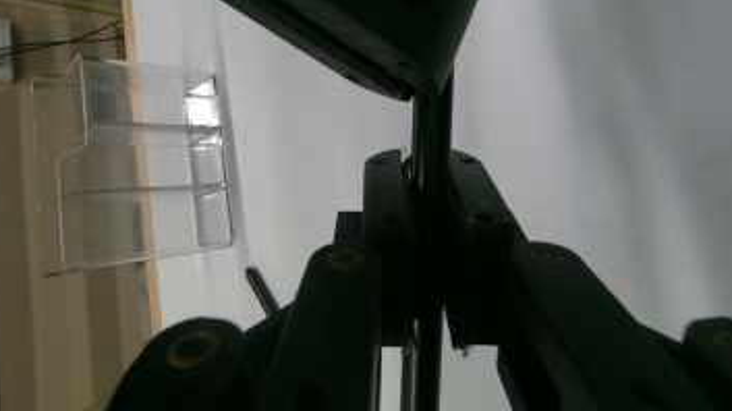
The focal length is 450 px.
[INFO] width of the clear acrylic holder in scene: 116 millimetres
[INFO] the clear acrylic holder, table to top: 101 millimetres
